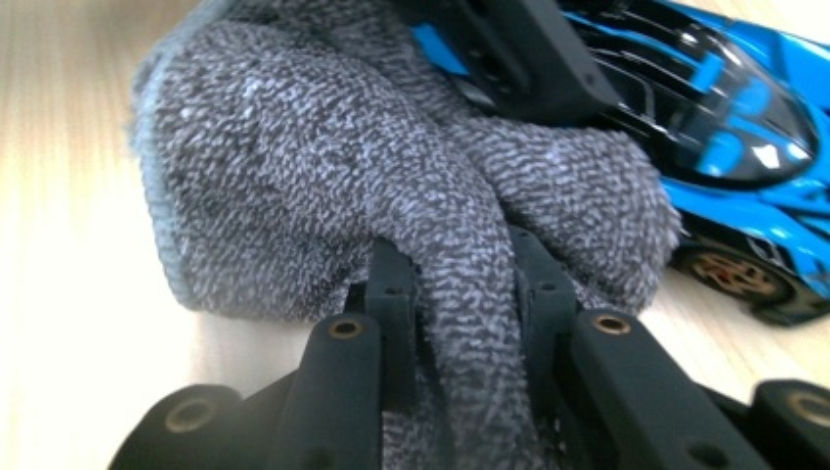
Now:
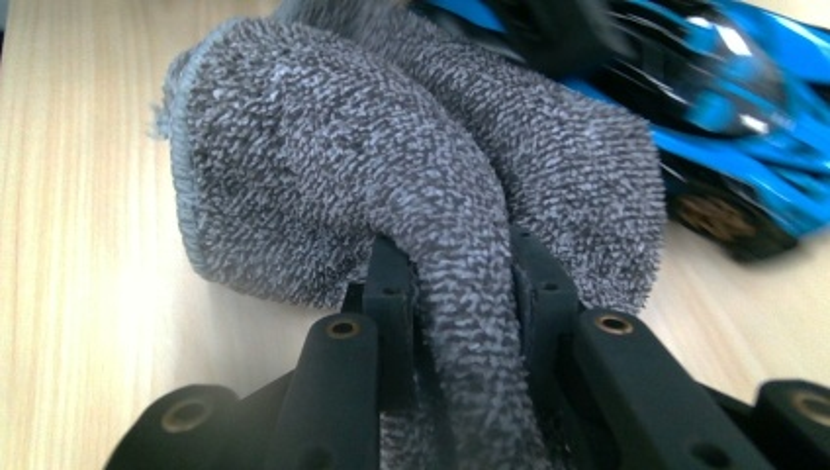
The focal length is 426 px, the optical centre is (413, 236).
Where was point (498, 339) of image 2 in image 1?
moved
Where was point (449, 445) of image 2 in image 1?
on the gripper
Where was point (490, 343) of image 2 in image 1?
moved
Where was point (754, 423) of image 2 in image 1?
on the gripper
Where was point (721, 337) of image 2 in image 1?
hidden
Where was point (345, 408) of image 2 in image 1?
on the gripper
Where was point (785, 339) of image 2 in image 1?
out of view
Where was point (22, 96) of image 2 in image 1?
out of view
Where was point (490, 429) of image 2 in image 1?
moved
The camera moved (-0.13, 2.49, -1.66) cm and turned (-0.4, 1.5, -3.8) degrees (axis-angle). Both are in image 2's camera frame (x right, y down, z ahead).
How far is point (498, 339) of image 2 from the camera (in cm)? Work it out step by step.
In image 1: it moved, so can't triangulate
Depth by eye ≈ 7.1 cm
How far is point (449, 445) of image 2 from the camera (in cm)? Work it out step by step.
In image 1: it moves with the camera, so can't triangulate
Depth by eye ≈ 7.2 cm
